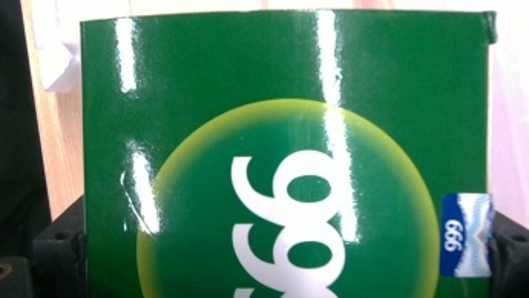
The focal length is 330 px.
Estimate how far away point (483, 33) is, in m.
0.063
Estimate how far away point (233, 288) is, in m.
0.065
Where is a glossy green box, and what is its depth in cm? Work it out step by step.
Pixel: (264, 112)
Edge pixels: (86, 181), (485, 181)
Size in the image = 485 - 86 = 399 px
Real size ≈ 7.9 cm
Depth = focal length × real size / size in the image = 330 × 7.9 / 399 = 6.5 cm
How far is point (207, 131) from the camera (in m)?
0.063
